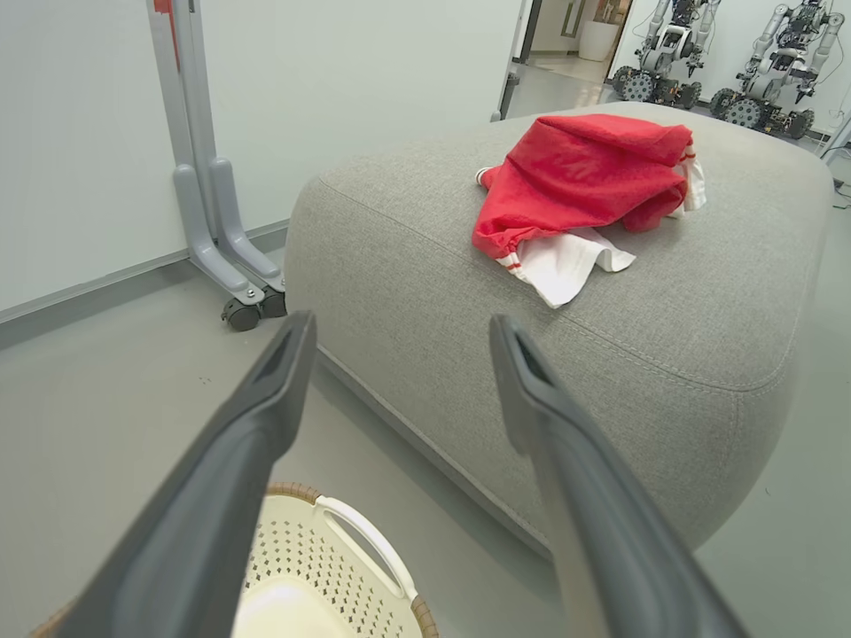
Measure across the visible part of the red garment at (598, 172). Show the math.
Physical size ≈ 17.1 cm
Edge pixels: (487, 194), (693, 154)
Apparent size = √((693 − 487)² + (194 − 154)²) = 210 px
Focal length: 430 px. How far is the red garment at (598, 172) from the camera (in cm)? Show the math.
Distance from the camera = focal length × physical size / apparent size = 430 × 17.1 / 210 = 35.0 cm
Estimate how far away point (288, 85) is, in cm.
80.3
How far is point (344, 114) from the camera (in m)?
0.931
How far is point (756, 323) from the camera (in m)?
0.342
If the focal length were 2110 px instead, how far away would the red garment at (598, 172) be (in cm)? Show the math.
Distance from the camera = focal length × physical size / apparent size = 2110 × 17.1 / 210 = 171.8 cm
